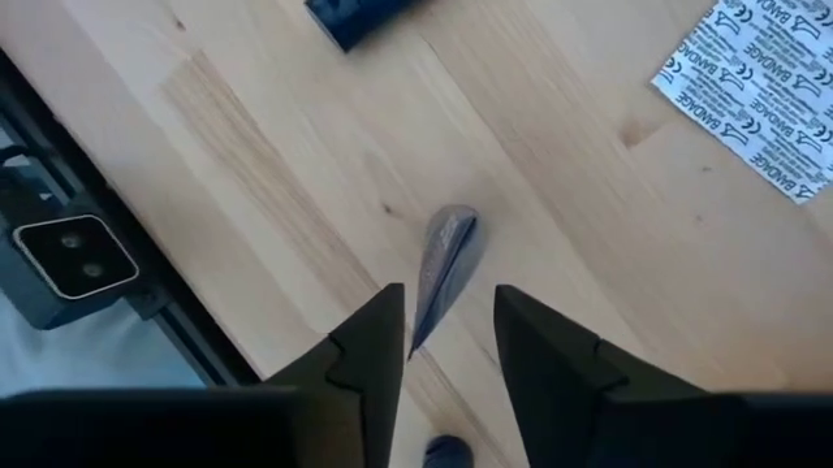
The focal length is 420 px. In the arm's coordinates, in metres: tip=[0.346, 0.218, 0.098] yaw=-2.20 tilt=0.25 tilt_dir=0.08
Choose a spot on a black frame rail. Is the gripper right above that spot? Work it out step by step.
Black frame rail: pixel (193, 313)
Going straight down, the gripper lands at: (470, 234)
Offset right in the picture ≈ -0.158 m
Offset up in the picture ≈ -0.051 m
Picture right, in the arm's axes = (cos(yaw), sin(yaw)) = (cos(-2.20), sin(-2.20)) = (-0.589, -0.808)
Picture up, in the arm's axes = (-sin(yaw), cos(yaw)) = (0.808, -0.589)
Move = offset right × picture right + offset up × picture up = -0.158 × (-0.589, -0.808) + (-0.051) × (0.808, -0.589) = (0.052, 0.158) m
New position = tip + move = (0.346, 0.218) + (0.052, 0.158) = (0.398, 0.376) m
Distance to move = √(0.052² + 0.158²) = 0.166 m
Lined up (within 0.02 m)? 0.166 ≥ 0.02, so no
